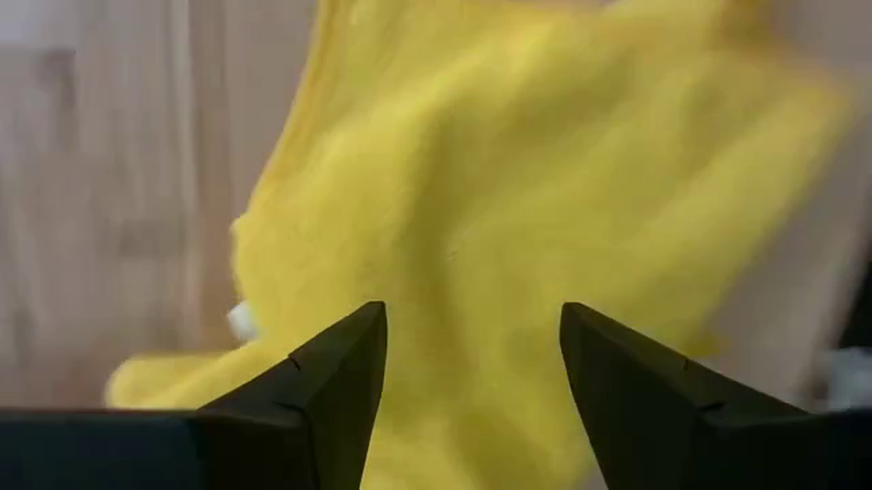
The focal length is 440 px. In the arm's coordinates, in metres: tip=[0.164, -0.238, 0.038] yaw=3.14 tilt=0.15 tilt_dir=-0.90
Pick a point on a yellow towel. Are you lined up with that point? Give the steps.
Yellow towel: at (545, 178)
Spot straight below the gripper: (480, 270)
Error right in the picture ≈ 0.021 m
Error up in the picture ≈ 0.032 m
Picture right, in the arm's axes = (cos(yaw), sin(yaw)) = (cos(3.14), sin(3.14)) = (-1.000, 0.002)
Picture up, in the arm's axes = (-sin(yaw), cos(yaw)) = (-0.002, -1.000)
Move = error right × picture right + error up × picture up = 0.021 × (-1.000, 0.002) + 0.032 × (-0.002, -1.000) = (-0.021, -0.032) m
Goal = tip + move = (0.164, -0.238) + (-0.021, -0.032) = (0.143, -0.270) m
Distance to move = √((-0.021)² + (-0.032)²) = 0.038 m
Lined up (within 0.02 m)? 0.038 ≥ 0.02, so no
